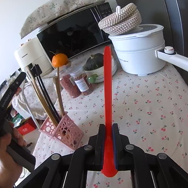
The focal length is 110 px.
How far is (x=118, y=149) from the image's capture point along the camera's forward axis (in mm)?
71

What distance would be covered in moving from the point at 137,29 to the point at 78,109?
1.268 ft

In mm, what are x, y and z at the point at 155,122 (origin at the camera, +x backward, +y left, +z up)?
(-237, -159, -75)

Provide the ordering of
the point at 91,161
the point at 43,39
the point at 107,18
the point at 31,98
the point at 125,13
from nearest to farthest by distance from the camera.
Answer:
the point at 91,161, the point at 125,13, the point at 107,18, the point at 43,39, the point at 31,98

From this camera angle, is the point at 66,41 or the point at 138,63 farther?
the point at 66,41

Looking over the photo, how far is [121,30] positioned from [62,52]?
381 millimetres

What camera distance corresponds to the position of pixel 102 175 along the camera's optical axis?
0.640 feet

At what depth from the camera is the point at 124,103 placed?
0.34 metres

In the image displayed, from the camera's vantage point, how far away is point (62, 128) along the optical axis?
252 mm

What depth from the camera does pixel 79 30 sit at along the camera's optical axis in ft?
1.71

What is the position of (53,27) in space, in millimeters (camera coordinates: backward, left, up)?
(-474, 240, 366)

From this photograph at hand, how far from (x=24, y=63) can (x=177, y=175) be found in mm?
817

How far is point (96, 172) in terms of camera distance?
0.21 metres

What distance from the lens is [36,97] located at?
0.68 metres

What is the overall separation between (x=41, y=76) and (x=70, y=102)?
14.40 inches

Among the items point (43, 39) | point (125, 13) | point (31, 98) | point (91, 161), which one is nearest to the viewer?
point (91, 161)

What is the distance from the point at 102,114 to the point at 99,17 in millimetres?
508

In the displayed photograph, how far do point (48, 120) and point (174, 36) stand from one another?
0.61 m

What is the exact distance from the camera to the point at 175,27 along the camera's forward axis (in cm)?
29.6

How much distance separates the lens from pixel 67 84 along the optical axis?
43.6 centimetres

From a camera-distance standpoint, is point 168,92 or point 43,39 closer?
point 168,92

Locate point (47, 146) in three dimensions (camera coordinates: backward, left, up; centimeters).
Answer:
(-33.5, 18.2, -19.0)

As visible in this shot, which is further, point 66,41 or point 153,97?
point 66,41
